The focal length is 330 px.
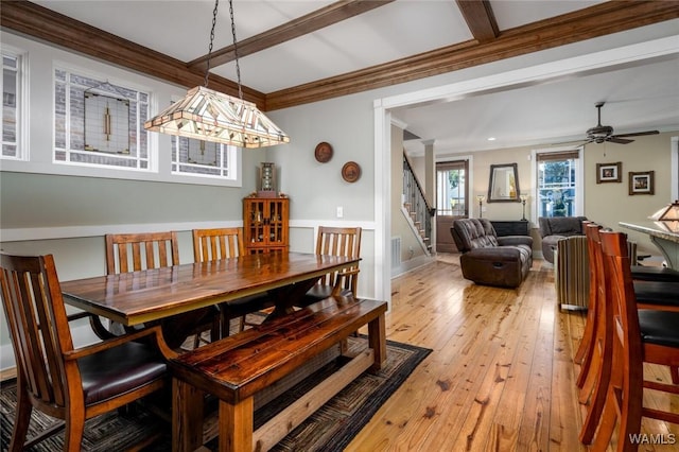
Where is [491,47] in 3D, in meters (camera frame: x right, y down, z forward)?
(1.35, -1.58, 2.88)

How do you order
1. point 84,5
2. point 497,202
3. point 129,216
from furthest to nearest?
point 497,202, point 129,216, point 84,5

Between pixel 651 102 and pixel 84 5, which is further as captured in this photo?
pixel 651 102

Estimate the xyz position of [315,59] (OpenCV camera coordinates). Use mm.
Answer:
(-240, -1667, 3273)

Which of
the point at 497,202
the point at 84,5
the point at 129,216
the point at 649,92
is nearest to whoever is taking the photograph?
the point at 84,5

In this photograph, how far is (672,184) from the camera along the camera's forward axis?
6.09 m

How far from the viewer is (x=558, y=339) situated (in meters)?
2.87

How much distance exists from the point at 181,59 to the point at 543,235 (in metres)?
7.12

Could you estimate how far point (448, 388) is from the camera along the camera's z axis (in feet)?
6.89

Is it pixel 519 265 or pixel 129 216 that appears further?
pixel 519 265

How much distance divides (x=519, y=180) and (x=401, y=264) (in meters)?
4.05

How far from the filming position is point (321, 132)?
3986 millimetres

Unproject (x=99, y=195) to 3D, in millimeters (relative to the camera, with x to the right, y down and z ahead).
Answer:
(-2082, -262, 2824)

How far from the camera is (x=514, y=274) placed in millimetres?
4602

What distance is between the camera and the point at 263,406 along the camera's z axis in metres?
1.92

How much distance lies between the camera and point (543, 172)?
24.4 ft

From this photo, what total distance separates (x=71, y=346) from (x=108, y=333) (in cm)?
74

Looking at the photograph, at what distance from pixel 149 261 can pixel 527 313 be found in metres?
3.73

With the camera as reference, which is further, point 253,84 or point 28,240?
point 253,84

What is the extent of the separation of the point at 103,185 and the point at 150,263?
3.52 ft

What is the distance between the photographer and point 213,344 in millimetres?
1647

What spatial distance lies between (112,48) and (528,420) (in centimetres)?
413

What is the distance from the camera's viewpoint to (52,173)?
8.38 feet
